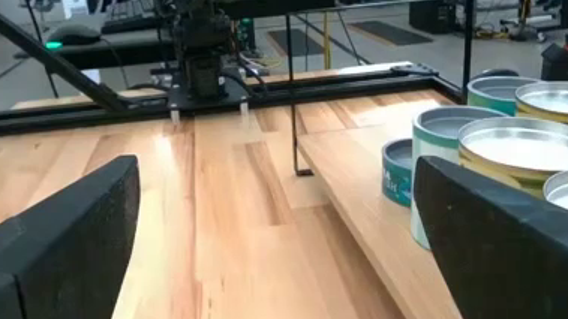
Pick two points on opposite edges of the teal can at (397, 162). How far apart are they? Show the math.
Actual size ≈ 5.0 cm
Opposite edges: (397, 141), (397, 201)
Size in the image = 201 - 141 = 60 px
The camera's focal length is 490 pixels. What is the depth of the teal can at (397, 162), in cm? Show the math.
Distance = focal length · actual size / size in the image = 490 · 5.0 / 60 = 40.8 cm
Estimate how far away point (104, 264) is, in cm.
8.4
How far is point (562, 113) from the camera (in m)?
0.270
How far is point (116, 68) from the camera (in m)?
1.095
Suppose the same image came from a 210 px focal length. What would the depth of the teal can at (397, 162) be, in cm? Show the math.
Distance = focal length · actual size / size in the image = 210 · 5.0 / 60 = 17.5 cm
